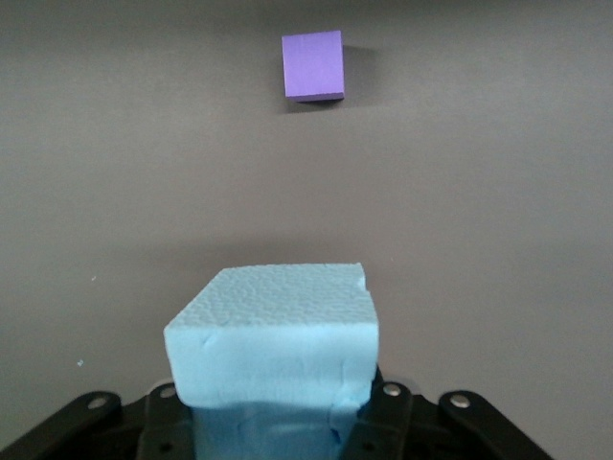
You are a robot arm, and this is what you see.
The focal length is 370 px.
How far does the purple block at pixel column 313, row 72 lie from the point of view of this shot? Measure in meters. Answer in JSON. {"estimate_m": 0.378}
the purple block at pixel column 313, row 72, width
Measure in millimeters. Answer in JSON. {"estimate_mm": 60}
